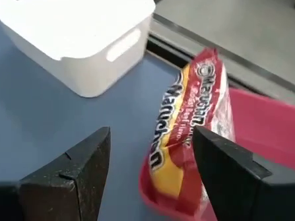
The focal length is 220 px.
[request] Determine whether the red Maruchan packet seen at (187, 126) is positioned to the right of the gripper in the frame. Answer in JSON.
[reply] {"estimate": true}
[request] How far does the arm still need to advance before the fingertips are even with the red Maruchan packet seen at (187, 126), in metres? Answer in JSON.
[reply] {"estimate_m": 0.041}
